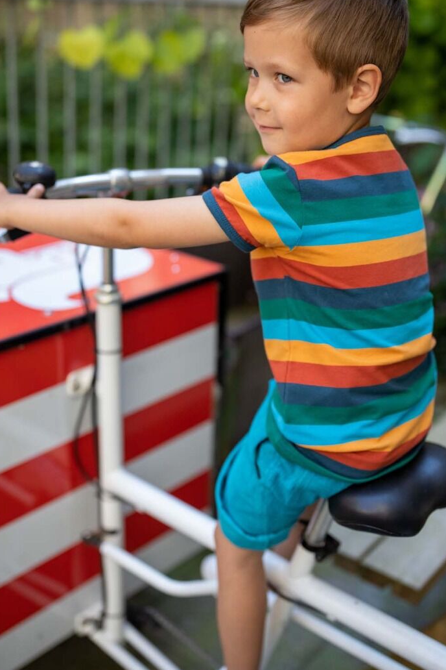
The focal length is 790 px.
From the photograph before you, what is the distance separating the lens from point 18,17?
745cm

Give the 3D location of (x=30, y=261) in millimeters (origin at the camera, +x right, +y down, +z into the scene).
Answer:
(-473, -179, 1930)

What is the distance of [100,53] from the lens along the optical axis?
4196 mm

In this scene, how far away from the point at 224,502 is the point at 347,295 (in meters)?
0.47

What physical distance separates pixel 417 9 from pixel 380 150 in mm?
5200

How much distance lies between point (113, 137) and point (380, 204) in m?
4.03

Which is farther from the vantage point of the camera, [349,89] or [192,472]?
[192,472]

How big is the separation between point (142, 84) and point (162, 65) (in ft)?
1.38

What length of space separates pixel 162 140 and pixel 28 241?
3068 millimetres

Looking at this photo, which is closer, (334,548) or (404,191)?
(404,191)

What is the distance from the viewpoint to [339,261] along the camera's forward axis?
1179 mm

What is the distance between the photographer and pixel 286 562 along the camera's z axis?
1581mm

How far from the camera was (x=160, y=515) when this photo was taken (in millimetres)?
1729

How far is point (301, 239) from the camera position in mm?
1153

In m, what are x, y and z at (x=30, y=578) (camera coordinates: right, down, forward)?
(-0.44, 0.56, 1.79)

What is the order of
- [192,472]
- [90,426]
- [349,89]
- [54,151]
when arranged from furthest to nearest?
[54,151]
[192,472]
[90,426]
[349,89]

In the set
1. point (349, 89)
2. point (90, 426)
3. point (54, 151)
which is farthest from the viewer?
point (54, 151)

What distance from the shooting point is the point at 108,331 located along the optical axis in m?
1.63

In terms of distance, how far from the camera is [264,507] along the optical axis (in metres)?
1.37

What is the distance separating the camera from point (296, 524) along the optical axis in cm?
167

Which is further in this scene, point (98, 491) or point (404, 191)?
point (98, 491)

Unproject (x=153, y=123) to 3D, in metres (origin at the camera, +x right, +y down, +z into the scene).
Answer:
(-0.46, -1.40, 5.23)

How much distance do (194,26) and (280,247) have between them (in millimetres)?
4259
